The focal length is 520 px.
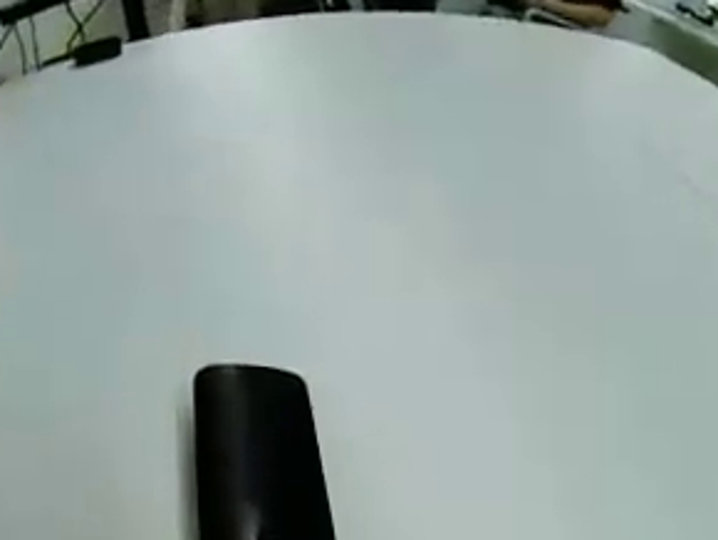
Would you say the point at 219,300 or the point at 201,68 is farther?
the point at 201,68

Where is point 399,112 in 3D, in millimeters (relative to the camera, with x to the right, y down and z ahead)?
(33, -122, 388)

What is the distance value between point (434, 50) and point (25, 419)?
536 mm

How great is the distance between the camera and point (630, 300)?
239mm

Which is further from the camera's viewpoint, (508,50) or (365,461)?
(508,50)

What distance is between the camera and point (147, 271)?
9.22 inches

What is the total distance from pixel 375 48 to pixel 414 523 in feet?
1.675

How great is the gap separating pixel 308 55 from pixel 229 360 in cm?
41.0

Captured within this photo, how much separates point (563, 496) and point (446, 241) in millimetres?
138

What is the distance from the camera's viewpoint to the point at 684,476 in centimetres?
16.4

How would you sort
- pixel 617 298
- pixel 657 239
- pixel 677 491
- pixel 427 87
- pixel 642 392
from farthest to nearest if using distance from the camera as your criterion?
pixel 427 87
pixel 657 239
pixel 617 298
pixel 642 392
pixel 677 491

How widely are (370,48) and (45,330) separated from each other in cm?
45.9

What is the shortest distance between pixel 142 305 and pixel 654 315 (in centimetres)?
24.3

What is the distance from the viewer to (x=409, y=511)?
14.9 centimetres

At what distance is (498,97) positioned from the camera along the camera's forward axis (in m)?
0.440

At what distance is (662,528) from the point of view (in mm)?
147

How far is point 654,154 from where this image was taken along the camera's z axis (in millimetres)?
399

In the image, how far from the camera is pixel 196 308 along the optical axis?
21.4cm

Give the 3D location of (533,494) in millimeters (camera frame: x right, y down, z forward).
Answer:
(61, 70, 156)

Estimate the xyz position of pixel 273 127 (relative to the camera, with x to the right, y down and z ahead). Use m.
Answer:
(-0.056, -0.103, 0.358)

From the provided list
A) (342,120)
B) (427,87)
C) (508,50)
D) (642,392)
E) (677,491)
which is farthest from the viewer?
(508,50)

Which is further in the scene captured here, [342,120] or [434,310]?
[342,120]

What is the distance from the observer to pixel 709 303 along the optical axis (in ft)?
0.817
